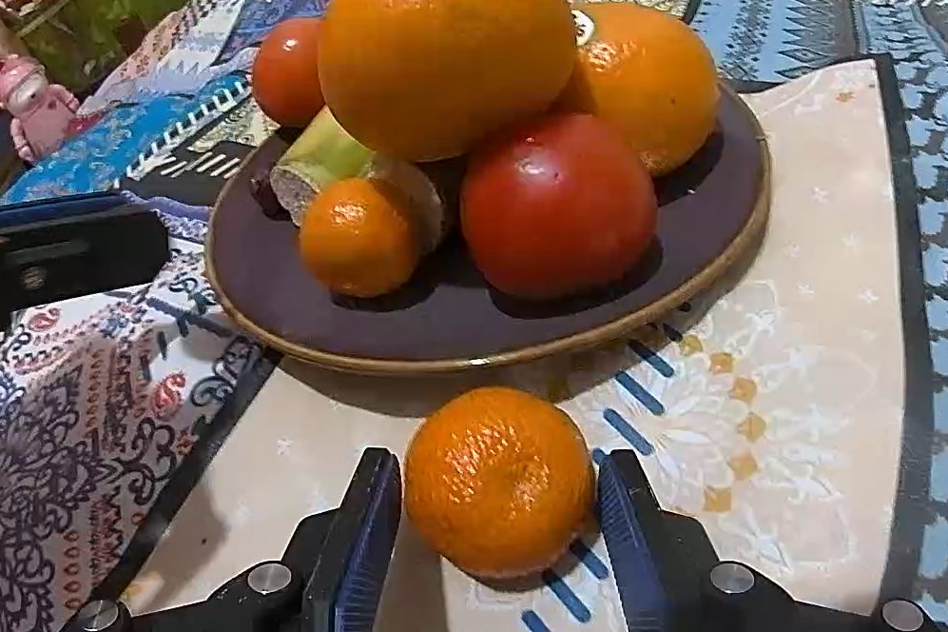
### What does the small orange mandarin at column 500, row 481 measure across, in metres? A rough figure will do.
0.04 m

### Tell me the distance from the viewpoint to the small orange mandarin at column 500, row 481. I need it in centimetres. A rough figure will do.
10 cm

